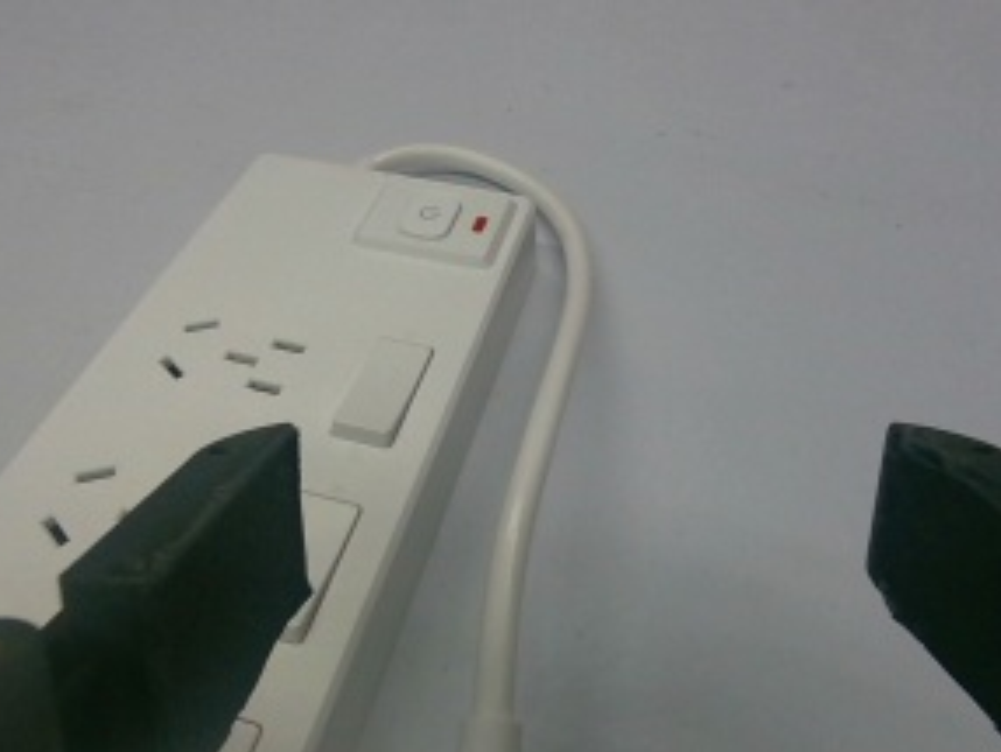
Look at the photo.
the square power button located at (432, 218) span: 3.7 cm
